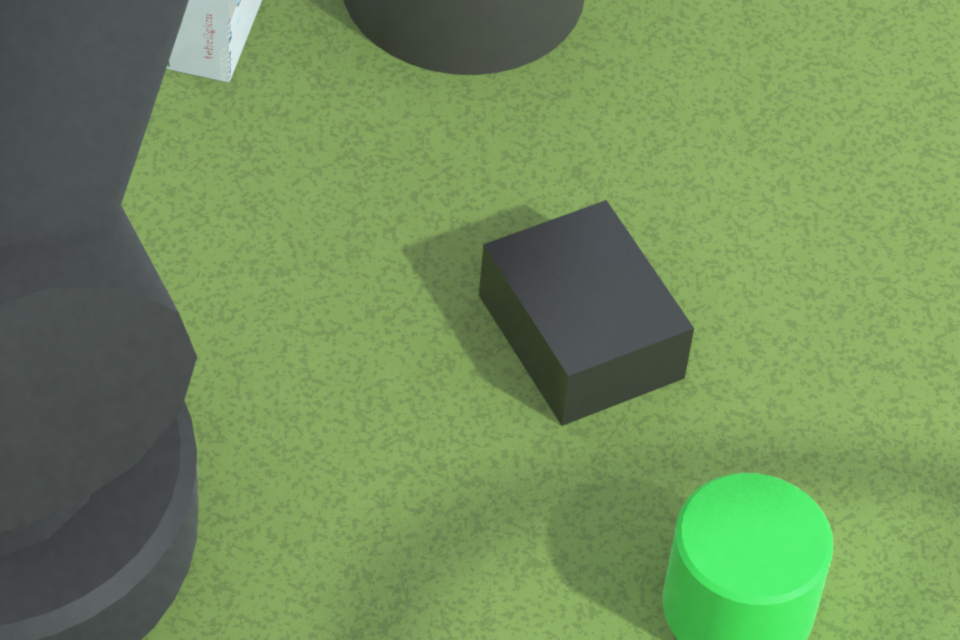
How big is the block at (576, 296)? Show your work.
Real size ≈ 5.6 cm
Edges: (532, 226), (639, 395)
Size in pixels = √((639 - 532)² + (395 - 226)²) = 200 px
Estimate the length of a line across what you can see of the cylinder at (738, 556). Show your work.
Real size ≈ 4.1 cm
Edges: (670, 556), (831, 556)
Size in pixels = 831 - 670 = 161 px
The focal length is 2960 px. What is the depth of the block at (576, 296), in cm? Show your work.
Depth = focal length · real size / size in pixels = 2960 · 5.6 / 200 = 82.9 cm
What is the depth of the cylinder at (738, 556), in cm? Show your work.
Depth = focal length · real size / size in pixels = 2960 · 4.1 / 161 = 75.4 cm
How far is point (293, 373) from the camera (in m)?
0.82
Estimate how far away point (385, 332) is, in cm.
83.1
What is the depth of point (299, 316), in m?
0.83
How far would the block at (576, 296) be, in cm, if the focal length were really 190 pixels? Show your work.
Depth = focal length · real size / size in pixels = 190 · 5.6 / 200 = 5.3 cm
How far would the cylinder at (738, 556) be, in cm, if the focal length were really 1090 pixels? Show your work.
Depth = focal length · real size / size in pixels = 1090 · 4.1 / 161 = 27.8 cm
